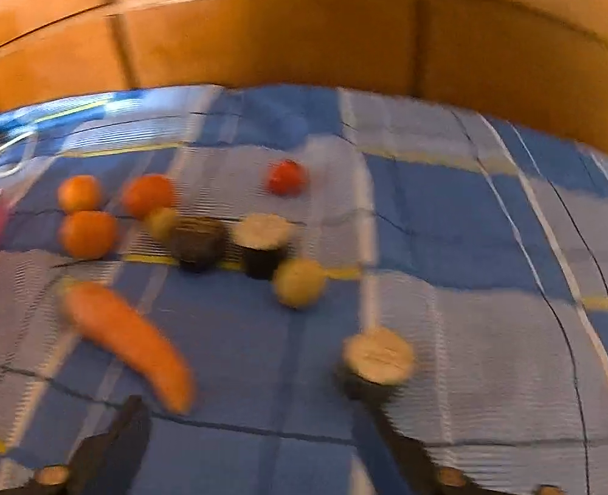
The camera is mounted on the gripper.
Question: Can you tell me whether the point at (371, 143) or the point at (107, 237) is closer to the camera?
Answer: The point at (107, 237)

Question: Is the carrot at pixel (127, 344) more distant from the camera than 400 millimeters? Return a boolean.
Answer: False

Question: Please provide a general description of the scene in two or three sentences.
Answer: An assortment of items resembling fruit and vegetables is spread across a blue and white checked cloth with yellow stripes. A brown, wood-like panel runs along the far edge of the cloth. The image is somewhat blurred, and dark gripper fingers are visible at the bottom.

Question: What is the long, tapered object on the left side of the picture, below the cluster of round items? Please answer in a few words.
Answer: An orange carrot

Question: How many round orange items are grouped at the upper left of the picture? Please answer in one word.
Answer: Three

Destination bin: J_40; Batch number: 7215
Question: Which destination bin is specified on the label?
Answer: The specified destination bin is J_40.

